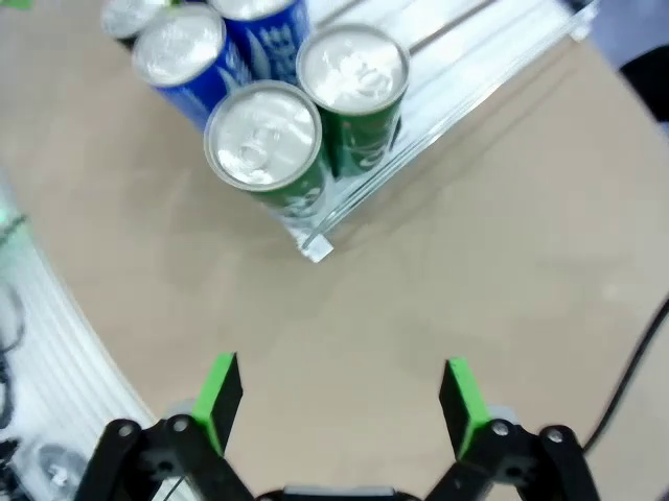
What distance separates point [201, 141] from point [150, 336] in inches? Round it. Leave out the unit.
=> 7
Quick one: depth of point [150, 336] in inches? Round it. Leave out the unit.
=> 12
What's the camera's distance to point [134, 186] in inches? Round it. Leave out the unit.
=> 12
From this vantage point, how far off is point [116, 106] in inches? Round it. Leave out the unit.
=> 12
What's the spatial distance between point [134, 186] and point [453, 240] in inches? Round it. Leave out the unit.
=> 11
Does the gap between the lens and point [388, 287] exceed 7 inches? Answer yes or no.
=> yes
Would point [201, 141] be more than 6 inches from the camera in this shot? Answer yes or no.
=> yes
